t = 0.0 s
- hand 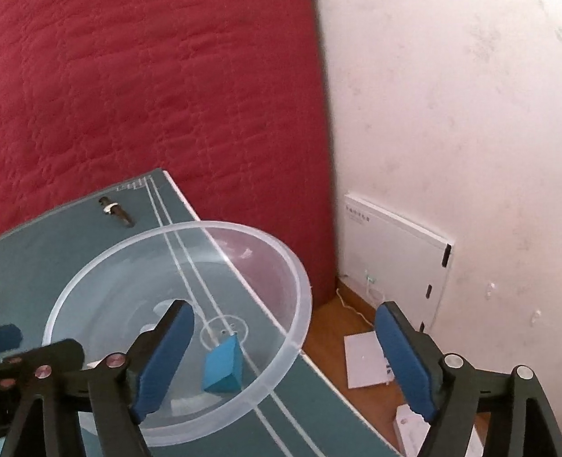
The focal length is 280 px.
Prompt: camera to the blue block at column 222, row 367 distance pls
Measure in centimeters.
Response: Approx. 15.8cm.

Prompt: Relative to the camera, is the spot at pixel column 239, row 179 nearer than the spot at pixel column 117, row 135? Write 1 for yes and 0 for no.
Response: 0

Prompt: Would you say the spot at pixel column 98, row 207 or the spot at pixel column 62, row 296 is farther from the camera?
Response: The spot at pixel column 98, row 207.

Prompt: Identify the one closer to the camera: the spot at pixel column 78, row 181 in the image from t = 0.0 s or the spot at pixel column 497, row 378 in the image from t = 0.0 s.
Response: The spot at pixel column 497, row 378 in the image from t = 0.0 s.

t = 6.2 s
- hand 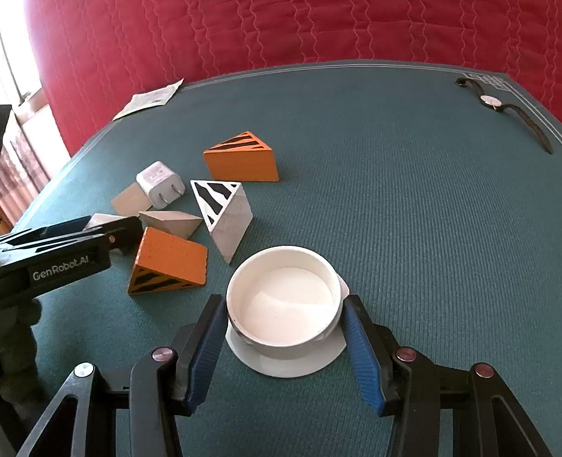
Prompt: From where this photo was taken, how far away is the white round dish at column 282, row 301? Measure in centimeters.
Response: Approx. 12.3cm.

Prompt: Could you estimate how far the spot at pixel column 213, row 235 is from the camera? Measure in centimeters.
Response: Approx. 14.8cm.

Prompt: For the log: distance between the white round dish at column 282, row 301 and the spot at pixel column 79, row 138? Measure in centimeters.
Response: Approx. 89.7cm.

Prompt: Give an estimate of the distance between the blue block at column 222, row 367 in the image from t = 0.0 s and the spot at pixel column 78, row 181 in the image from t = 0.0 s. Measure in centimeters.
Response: Approx. 60.8cm.

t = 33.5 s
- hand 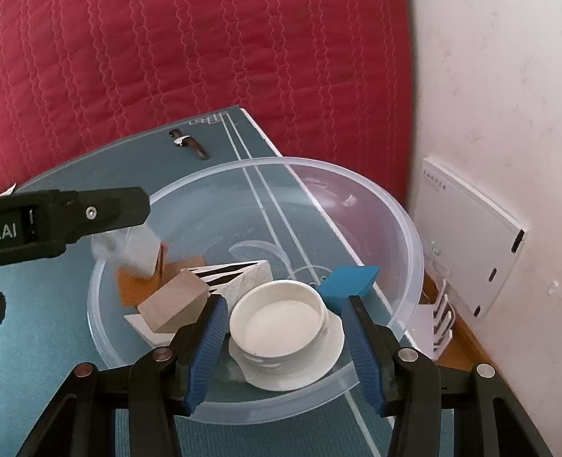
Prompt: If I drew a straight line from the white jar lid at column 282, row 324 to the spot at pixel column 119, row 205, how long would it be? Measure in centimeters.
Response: Approx. 9.9cm.

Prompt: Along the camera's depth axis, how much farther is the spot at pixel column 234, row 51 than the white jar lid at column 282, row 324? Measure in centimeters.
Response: Approx. 38.6cm.

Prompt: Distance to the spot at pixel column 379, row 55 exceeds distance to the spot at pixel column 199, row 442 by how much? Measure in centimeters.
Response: Approx. 48.8cm.

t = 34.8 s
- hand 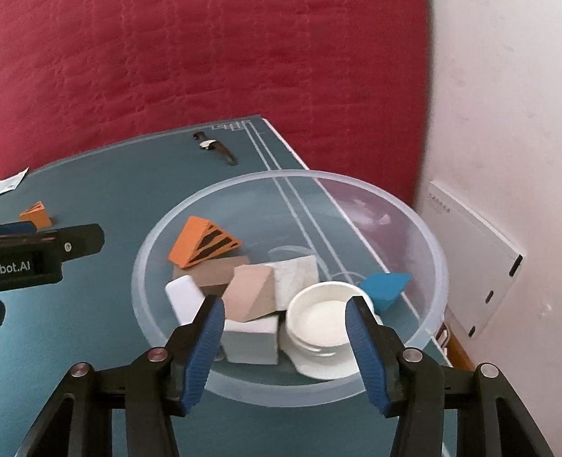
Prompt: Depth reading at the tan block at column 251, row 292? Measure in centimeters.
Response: Approx. 15.7cm.

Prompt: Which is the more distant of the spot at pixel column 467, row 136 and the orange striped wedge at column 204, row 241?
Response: The spot at pixel column 467, row 136.

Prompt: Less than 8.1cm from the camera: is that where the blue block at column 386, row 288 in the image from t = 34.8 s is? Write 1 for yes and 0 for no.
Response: 0

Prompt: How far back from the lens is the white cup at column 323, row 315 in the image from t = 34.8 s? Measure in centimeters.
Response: Approx. 15.7cm.

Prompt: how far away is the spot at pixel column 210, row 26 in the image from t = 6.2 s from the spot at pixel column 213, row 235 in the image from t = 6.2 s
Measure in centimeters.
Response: Approx. 48.4cm.

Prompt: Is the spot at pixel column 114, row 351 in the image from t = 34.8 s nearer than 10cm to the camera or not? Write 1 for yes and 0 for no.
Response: 0

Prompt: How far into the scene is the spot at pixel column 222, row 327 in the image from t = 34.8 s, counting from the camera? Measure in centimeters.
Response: Approx. 11.0cm.

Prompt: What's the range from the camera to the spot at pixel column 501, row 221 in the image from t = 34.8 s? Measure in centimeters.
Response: Approx. 54.4cm.

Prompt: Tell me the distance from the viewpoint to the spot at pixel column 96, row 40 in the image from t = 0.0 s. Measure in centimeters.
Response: Approx. 41.8cm.

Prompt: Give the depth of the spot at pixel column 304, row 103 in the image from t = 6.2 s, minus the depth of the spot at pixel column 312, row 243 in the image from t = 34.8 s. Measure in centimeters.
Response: 6.0cm.

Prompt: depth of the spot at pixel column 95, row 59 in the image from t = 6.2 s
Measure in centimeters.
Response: Approx. 48.3cm.

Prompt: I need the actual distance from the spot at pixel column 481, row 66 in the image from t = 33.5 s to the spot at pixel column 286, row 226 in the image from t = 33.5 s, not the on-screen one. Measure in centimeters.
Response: Approx. 62.2cm.

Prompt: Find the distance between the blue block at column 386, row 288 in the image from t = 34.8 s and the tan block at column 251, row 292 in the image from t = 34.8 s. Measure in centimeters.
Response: Approx. 8.7cm.

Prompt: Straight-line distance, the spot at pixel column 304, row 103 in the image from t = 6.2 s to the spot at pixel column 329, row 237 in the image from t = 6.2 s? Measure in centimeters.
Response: Approx. 20.8cm.

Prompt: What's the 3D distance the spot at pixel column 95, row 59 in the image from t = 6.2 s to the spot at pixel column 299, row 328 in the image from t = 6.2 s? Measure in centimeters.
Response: Approx. 75.7cm.

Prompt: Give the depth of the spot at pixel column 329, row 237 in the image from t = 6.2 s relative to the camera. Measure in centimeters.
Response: Approx. 16.4cm.

